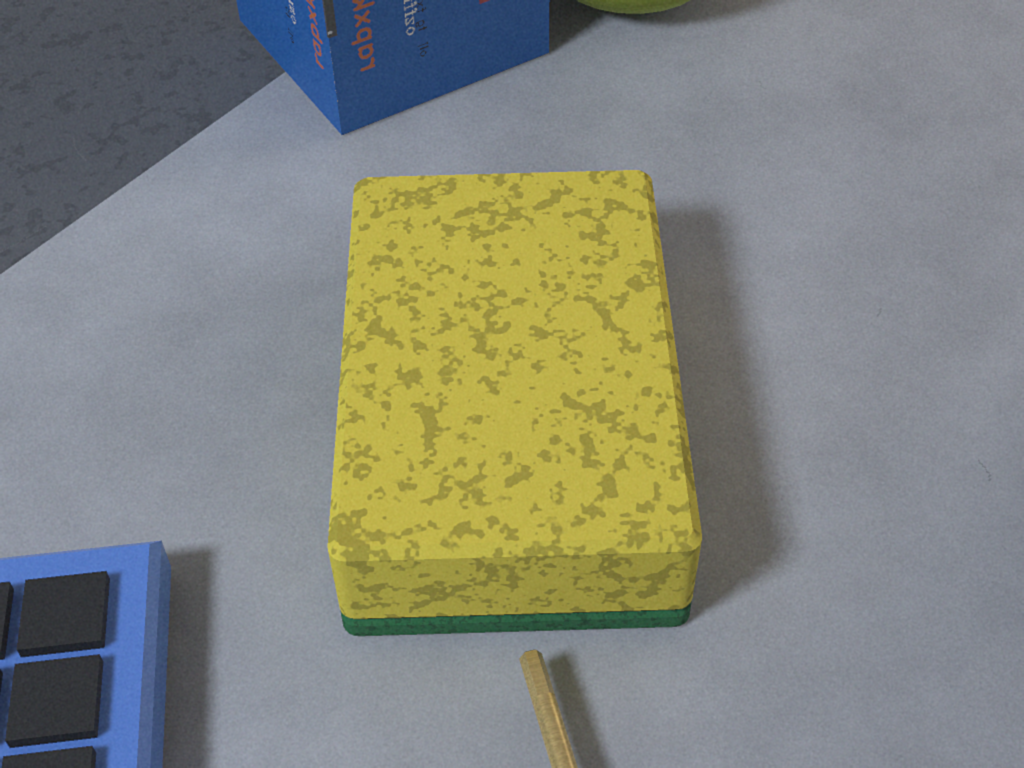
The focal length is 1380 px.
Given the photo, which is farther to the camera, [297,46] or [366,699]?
[297,46]

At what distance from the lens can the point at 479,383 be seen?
28.9 cm

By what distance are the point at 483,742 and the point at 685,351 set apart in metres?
0.113

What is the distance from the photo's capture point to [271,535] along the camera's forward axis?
30.1cm

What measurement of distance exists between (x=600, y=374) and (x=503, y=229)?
0.049m

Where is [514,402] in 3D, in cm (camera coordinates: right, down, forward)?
(0.1, 0.4, 28.5)

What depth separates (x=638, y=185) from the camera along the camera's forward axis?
329 mm

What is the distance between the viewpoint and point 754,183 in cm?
37.5

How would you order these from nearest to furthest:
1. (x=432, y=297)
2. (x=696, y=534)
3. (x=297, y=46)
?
1. (x=696, y=534)
2. (x=432, y=297)
3. (x=297, y=46)

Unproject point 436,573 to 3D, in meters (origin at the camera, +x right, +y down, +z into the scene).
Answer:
(-0.015, 0.037, 0.266)

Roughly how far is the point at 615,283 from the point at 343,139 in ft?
0.387

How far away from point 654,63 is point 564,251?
12.1cm

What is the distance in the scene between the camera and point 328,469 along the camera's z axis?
1.027ft

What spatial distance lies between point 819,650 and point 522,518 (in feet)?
0.225

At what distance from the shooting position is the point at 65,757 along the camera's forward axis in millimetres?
250

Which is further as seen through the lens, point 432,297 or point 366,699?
point 432,297

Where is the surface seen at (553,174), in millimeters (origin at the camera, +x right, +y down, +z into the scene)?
(10, -50, 332)

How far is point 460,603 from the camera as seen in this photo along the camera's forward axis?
0.275m

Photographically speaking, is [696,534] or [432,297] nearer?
[696,534]

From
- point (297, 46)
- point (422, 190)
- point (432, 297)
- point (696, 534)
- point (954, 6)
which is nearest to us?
point (696, 534)

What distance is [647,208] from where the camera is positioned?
32.3 centimetres

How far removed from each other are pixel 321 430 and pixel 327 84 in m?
0.112

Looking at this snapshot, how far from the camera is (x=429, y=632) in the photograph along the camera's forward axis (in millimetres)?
283
